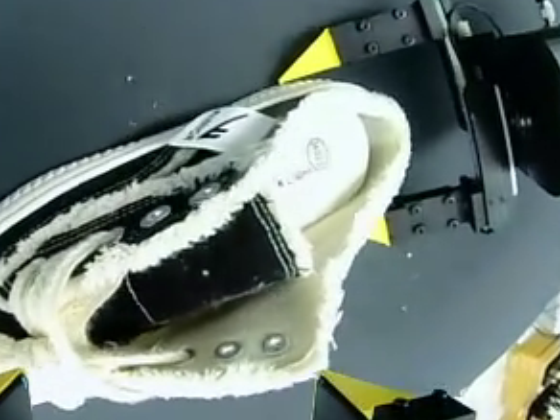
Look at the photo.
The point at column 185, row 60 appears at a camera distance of 0.193 meters.
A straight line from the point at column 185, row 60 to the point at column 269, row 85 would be 0.047 meters long.
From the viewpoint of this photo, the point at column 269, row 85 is 0.214 meters away.
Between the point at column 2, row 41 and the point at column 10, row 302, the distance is 0.128 meters.
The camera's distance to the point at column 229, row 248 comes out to 0.146 meters.
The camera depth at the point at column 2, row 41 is 0.152 meters.
